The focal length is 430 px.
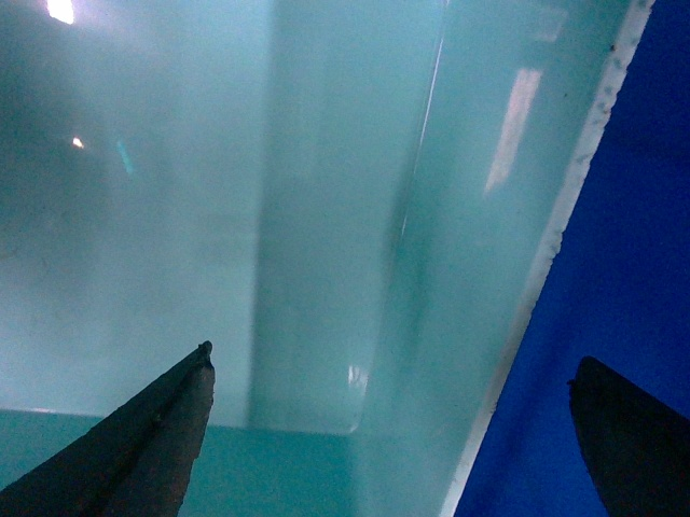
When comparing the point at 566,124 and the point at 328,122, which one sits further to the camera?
the point at 328,122

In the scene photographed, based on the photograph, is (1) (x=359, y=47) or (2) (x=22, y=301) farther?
(2) (x=22, y=301)

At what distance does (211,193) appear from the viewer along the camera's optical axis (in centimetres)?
16.8

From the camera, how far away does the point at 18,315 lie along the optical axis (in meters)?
0.185

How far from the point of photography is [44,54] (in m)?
0.146

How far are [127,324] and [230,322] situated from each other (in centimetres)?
4.5

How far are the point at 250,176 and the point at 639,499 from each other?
0.488 feet

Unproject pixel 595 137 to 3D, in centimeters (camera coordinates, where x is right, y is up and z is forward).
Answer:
(4.4, 2.4, 7.7)

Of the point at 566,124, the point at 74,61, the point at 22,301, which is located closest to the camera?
the point at 566,124

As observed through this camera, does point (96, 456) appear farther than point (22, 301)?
No

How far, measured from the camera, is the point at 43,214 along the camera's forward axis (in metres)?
0.169

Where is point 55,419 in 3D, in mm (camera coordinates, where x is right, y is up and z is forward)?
(-136, -70, 198)

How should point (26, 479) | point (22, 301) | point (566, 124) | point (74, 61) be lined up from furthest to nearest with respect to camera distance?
point (22, 301), point (74, 61), point (566, 124), point (26, 479)

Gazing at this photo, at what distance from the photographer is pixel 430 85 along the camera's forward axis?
6.11 inches

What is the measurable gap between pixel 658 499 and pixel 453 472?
5.5cm

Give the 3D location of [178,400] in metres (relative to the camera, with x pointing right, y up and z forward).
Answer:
(-0.032, -0.025, 0.080)

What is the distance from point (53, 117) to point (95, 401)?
0.127 meters

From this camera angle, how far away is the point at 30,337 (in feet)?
0.623

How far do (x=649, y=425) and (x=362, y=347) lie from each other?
0.447 ft

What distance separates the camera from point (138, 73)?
15.0 cm

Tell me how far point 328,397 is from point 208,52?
0.159 m

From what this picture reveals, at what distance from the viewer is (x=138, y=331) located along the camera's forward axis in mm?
191

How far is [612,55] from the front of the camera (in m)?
0.074
